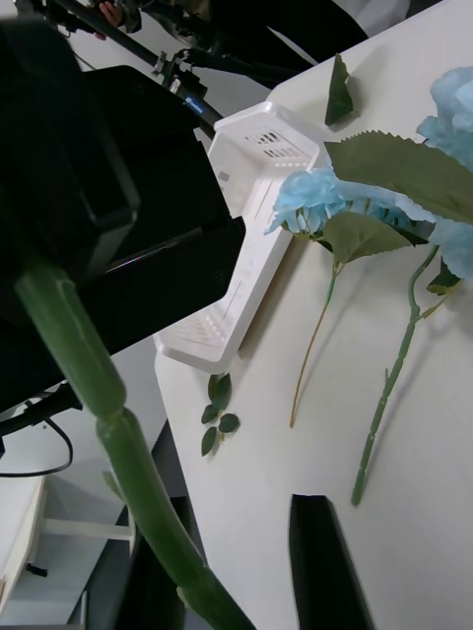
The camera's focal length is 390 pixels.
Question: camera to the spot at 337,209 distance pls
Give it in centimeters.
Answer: About 35.9 centimeters.

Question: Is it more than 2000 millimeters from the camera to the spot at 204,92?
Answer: No

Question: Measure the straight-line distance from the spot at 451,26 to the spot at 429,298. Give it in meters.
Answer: Around 0.314 meters.

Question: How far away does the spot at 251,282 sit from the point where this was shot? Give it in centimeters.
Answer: It's roughly 62.3 centimeters from the lens.

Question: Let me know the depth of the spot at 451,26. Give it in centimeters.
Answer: About 40.9 centimeters.

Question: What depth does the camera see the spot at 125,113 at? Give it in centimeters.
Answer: 9.5 centimeters or so.

